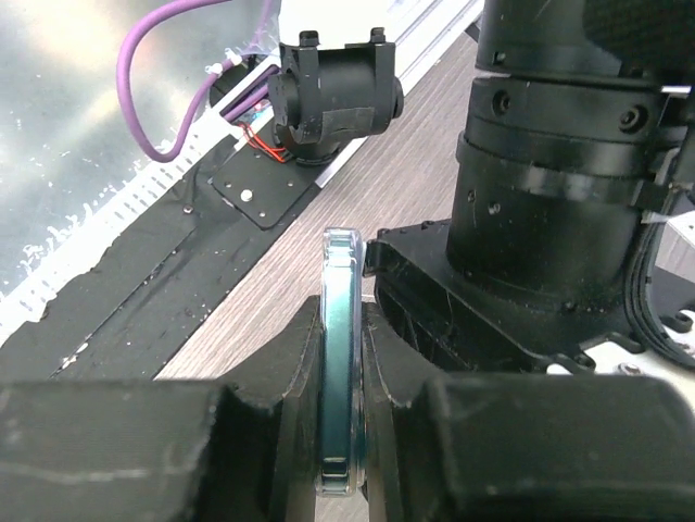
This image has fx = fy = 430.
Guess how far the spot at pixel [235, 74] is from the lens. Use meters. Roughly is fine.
0.41 m.
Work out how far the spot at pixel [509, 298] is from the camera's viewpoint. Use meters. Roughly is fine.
It's roughly 0.12 m from the lens.
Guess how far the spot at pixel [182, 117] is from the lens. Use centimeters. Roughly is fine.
39 cm from the camera.
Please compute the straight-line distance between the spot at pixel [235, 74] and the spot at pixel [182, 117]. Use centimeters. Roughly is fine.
My estimate is 7 cm.
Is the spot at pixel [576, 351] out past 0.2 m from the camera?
Nope
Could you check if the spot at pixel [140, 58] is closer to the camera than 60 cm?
Yep
